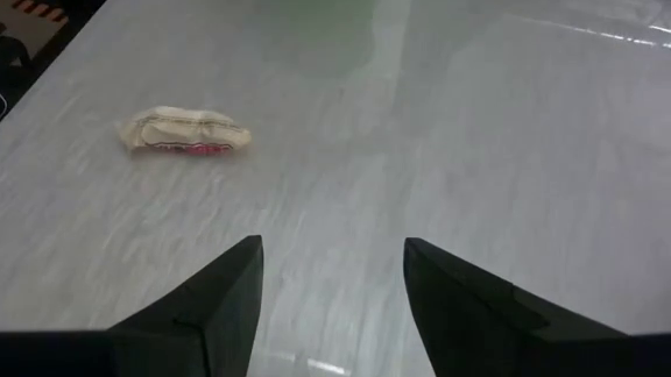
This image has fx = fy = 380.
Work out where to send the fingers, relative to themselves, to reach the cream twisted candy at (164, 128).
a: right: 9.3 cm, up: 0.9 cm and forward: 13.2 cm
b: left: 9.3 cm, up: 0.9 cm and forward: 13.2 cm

b

